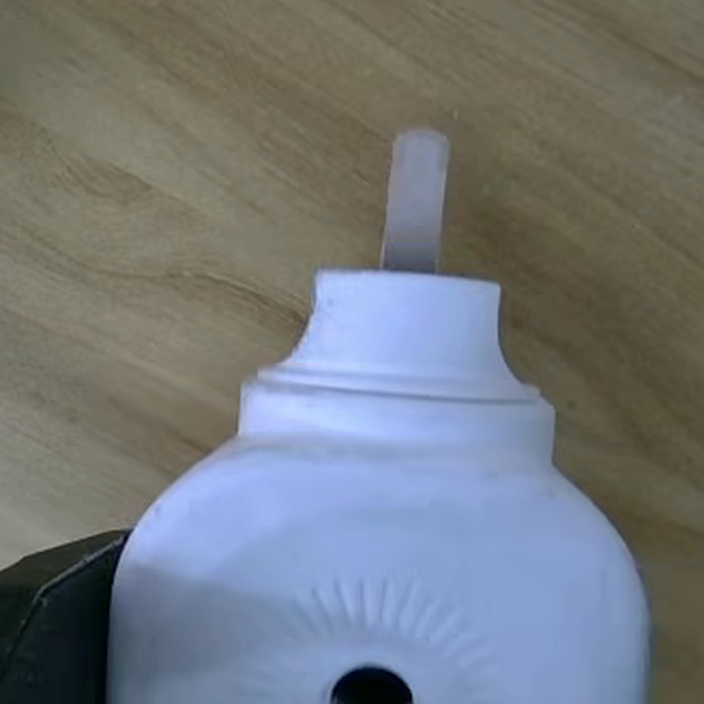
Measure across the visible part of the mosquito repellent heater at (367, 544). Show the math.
Physical span ~ 5.0 cm
Edges: (135, 533), (630, 557)
Span in the image = sqrt((630 - 135)**2 + (557 - 533)**2) = 496 px
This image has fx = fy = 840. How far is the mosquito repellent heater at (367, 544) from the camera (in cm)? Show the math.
Distance = focal length * physical span / span in the image = 840 * 5.0 / 496 = 8.5 cm
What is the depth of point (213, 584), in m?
0.080
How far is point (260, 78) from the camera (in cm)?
11.0
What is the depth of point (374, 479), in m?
0.078
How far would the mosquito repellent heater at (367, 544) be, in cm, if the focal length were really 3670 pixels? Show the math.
Distance = focal length * physical span / span in the image = 3670 * 5.0 / 496 = 37.0 cm
